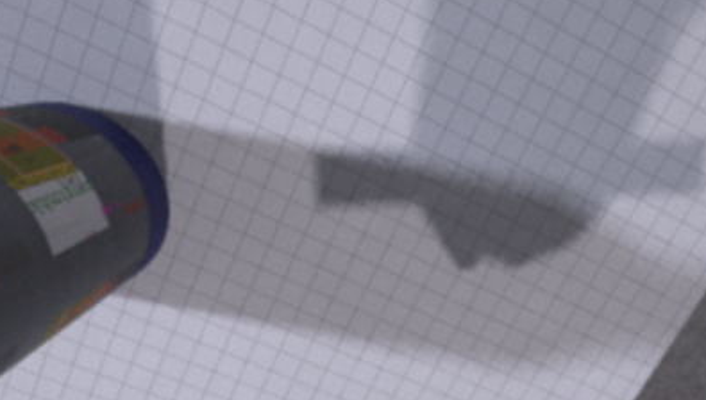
The camera depth at point (367, 372) is 8.8 inches.
Of the two, point (36, 177) and point (444, 300), the farther is point (444, 300).
The distance between the camera and point (199, 238) comes out to 8.6 inches.
The camera sees point (238, 268) at a depth of 8.6 inches.
